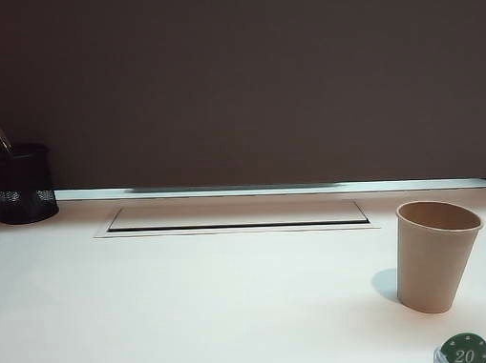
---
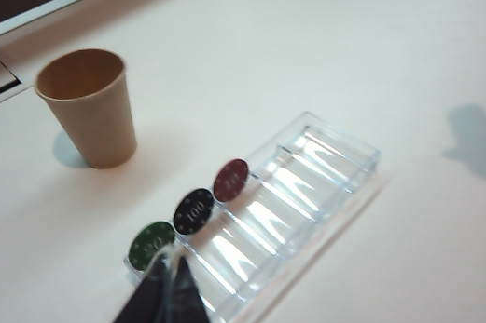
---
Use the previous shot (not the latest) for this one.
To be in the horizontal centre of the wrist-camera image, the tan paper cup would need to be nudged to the left.
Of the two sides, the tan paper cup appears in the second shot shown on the left.
